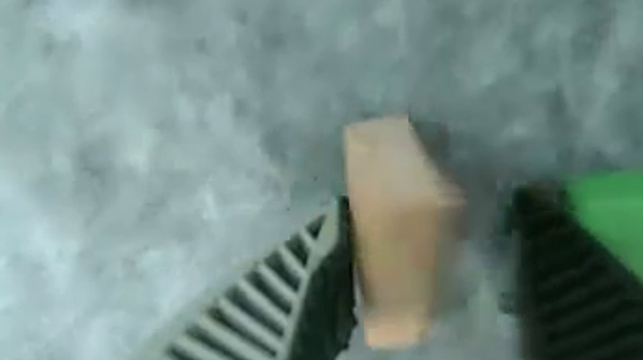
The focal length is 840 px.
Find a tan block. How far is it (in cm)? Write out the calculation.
Location: (398, 233)
Edge pixels: (396, 114), (422, 338)
Span in pixels = √((422 − 396)² + (338 − 114)²) = 226 px
Physical span ≈ 2.9 cm
Depth = focal length × physical span / span in pixels = 840 × 2.9 / 226 = 10.8 cm
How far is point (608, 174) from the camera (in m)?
0.111
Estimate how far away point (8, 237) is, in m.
0.110
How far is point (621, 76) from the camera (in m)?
0.107
